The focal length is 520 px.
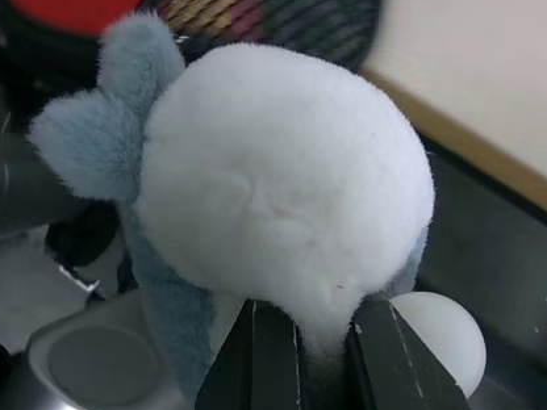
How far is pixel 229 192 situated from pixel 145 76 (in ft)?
0.098

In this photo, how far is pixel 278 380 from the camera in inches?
2.54

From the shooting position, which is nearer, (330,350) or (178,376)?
(330,350)

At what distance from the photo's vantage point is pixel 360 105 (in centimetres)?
8.2

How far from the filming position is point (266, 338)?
2.75 inches

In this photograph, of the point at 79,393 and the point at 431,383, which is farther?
the point at 79,393

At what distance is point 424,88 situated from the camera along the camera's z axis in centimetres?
19.2

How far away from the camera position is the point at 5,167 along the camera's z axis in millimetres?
419

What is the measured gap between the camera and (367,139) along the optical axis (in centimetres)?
7.9

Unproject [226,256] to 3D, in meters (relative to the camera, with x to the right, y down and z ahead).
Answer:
(-0.007, 0.008, 0.081)

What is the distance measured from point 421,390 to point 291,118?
42 mm

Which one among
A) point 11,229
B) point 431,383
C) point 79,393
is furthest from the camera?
point 11,229

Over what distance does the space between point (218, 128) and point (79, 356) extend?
0.212 metres

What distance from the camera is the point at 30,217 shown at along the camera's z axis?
0.468 m

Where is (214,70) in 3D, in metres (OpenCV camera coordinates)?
(-0.010, -0.022, 0.086)

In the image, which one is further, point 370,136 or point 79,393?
point 79,393

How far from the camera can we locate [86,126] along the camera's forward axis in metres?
0.087

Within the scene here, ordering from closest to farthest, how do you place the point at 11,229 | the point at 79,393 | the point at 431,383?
the point at 431,383
the point at 79,393
the point at 11,229

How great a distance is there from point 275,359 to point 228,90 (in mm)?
42

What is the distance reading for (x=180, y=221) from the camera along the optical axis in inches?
3.34

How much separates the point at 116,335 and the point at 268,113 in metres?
0.223

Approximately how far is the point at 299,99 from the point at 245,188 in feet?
0.053

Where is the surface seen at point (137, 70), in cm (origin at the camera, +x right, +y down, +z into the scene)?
(-2.4, -2.4, 9.3)
